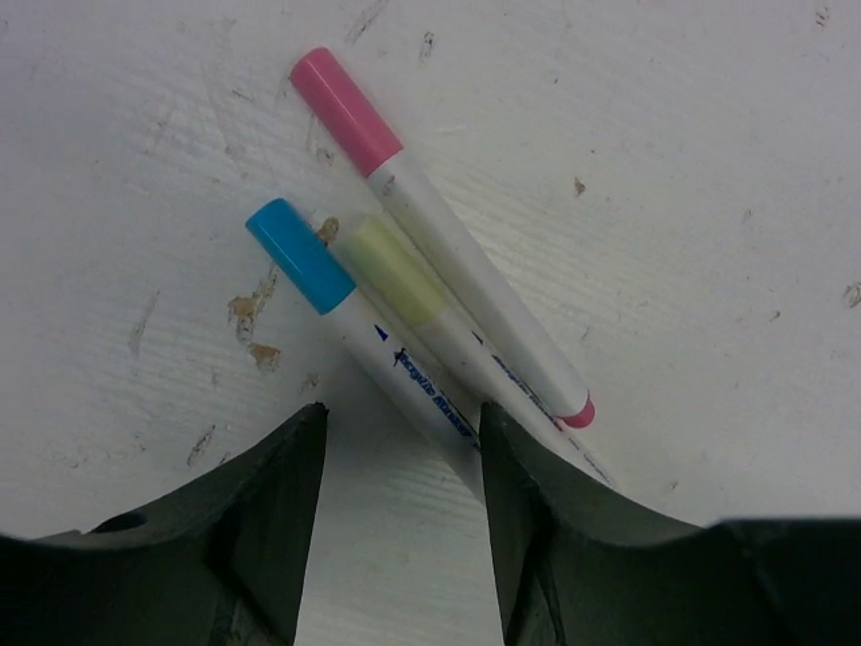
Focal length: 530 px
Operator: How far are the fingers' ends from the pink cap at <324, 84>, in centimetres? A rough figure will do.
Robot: Looks like 9 centimetres.
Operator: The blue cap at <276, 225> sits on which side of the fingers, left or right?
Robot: From what I can see, left.
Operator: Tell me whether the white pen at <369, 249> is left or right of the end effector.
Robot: It's left for the white pen at <369, 249>.
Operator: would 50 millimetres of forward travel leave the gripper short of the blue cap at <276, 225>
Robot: no
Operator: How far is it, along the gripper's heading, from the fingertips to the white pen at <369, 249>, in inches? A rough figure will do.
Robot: That'd be 1 inch.
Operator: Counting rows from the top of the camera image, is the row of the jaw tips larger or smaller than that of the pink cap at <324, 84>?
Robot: The row number is larger for the jaw tips.
